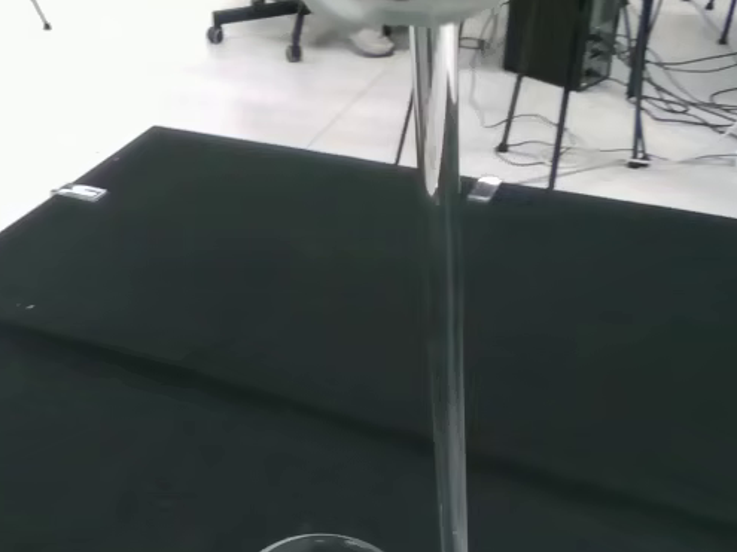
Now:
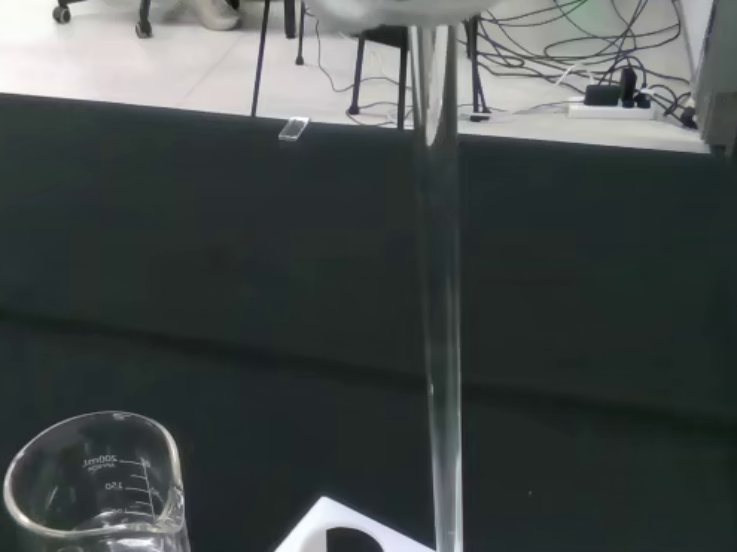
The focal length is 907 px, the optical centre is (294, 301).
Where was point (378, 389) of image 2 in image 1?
[597, 508]
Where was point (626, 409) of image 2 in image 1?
out of view
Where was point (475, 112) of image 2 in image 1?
[634, 158]
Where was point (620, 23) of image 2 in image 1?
out of view
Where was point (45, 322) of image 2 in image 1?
[230, 387]
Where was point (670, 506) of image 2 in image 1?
out of view
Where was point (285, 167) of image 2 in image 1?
[477, 233]
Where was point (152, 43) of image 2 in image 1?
[301, 68]
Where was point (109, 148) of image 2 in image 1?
[291, 197]
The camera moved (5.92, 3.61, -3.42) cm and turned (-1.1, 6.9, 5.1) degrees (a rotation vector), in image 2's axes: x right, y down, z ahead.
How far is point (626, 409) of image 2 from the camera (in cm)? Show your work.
In image 1: out of view, so can't triangulate
Depth by eye ≈ 51.4 cm
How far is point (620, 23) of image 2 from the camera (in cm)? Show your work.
In image 1: out of view, so can't triangulate
Depth by eye ≈ 307.3 cm
